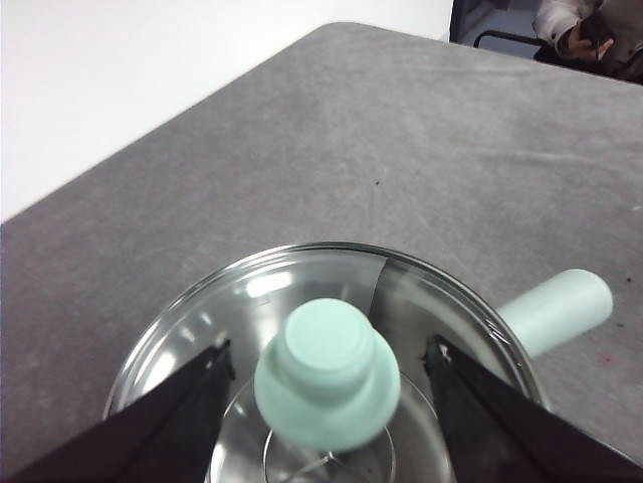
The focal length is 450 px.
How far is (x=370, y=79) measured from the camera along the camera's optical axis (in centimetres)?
64.8

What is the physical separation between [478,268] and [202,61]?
0.443 meters

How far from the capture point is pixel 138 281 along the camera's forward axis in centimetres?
39.8

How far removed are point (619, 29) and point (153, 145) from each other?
1436 mm

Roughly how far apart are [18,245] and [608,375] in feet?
1.686

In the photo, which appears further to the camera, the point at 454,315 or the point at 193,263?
the point at 193,263

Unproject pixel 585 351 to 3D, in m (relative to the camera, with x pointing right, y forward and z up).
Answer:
(0.192, 0.344, -0.082)

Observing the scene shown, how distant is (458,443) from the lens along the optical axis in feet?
0.322

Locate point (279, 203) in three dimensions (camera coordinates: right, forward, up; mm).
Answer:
(-51, 467, 39)

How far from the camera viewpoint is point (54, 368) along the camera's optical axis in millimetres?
341

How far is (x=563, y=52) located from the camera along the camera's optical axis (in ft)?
4.327

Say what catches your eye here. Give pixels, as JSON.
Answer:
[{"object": "round clear glass lid", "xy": [251, 301]}]

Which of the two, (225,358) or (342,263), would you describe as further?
(342,263)

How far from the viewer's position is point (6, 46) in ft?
1.329

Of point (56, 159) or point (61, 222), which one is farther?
point (56, 159)

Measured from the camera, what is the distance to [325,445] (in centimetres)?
14.3

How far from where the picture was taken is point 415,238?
16.86 inches

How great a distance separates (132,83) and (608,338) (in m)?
0.538
